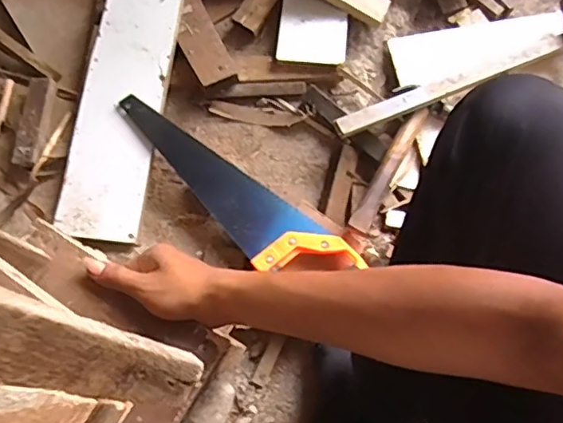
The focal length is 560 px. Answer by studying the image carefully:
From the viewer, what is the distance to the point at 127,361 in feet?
1.124

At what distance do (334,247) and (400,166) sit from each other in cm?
16.9

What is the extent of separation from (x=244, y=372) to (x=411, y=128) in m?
0.409

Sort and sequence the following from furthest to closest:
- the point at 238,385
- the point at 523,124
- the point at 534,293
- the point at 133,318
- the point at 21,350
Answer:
the point at 238,385
the point at 133,318
the point at 523,124
the point at 534,293
the point at 21,350

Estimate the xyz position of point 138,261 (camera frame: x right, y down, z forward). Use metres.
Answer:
(-0.136, 0.047, 0.536)

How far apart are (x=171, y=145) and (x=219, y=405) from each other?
35.3 centimetres

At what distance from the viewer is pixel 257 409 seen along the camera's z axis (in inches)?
29.14

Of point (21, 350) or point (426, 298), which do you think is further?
point (426, 298)

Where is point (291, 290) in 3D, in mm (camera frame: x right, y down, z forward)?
(8, 63, 461)

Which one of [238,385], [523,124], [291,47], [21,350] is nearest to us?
[21,350]

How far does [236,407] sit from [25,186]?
1.440 ft

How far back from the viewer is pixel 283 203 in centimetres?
77.0

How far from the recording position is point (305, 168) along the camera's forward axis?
2.674 ft

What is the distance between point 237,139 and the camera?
0.833 meters

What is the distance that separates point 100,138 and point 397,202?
438mm

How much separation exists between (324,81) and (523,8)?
37.3 centimetres

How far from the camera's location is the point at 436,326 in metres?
0.397

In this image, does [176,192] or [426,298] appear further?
[176,192]

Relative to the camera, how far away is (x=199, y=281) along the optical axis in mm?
502

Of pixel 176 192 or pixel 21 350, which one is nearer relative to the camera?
pixel 21 350

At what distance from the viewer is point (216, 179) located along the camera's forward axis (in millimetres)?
781

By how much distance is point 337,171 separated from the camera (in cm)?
80.7

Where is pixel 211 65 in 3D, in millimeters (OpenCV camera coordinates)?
(-105, -219, 829)
